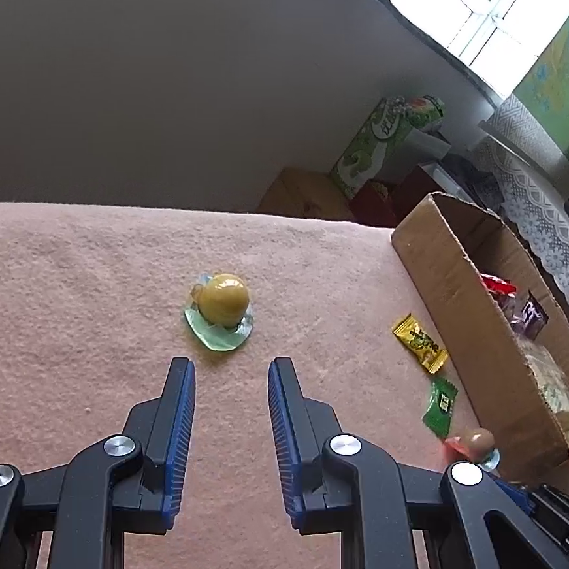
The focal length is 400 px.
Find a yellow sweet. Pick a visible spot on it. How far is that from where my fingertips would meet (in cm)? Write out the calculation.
Where the fingertips would meet: at (231, 371), depth: about 13.1 cm
Yellow sweet: at (223, 301), depth: about 20.4 cm
Ahead = object depth - fingertip depth = 20.4 - 13.1 = 7.3 cm
Right of the fingertips: about -0.5 cm
Down from the fingertips: about -1.7 cm
Total distance = sqrt(ahead^2 + right^2 + down^2) = sqrt(7.3^2 + (-0.5)^2 + (-1.7)^2) = 7.5 cm
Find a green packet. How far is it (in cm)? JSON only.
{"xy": [443, 392], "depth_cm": 24.6}
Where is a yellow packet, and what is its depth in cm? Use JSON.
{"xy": [407, 331], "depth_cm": 27.3}
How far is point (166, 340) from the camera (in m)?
0.191
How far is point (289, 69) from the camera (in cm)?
66.8
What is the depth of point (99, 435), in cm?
14.8
